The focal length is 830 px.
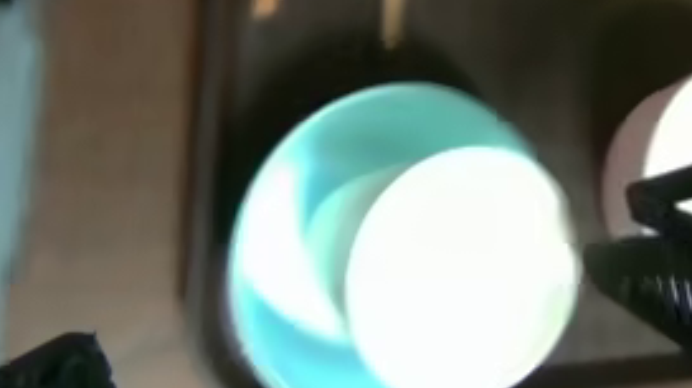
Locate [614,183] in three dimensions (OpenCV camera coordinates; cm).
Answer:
(12.1, -0.4, 35.9)

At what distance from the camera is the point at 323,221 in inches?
11.13

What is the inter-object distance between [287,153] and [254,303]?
0.060m

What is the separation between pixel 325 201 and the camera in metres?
0.289

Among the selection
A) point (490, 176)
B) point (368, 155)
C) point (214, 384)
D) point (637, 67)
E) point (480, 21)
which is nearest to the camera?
point (490, 176)

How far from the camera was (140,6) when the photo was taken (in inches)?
11.93

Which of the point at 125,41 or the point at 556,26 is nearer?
the point at 125,41

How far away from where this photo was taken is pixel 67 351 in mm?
98

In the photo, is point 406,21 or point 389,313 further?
point 406,21

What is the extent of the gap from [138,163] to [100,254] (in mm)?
33

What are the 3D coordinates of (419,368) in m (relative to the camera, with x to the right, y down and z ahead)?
(0.023, 0.051, 0.250)

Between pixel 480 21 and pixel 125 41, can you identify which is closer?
pixel 125 41

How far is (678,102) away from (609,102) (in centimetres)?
3.7

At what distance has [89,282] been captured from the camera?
0.996ft

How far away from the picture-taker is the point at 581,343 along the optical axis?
369 millimetres

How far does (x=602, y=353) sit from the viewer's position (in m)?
0.372

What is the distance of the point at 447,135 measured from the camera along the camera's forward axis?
0.297 metres

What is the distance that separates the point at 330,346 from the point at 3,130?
16.1cm

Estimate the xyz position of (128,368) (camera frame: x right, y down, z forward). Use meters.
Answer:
(-0.072, 0.058, 0.309)

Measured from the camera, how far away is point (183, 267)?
1.027 feet

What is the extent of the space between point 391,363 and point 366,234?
0.039 m

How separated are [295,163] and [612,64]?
0.561ft

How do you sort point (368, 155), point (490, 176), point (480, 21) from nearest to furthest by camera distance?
point (490, 176) → point (368, 155) → point (480, 21)
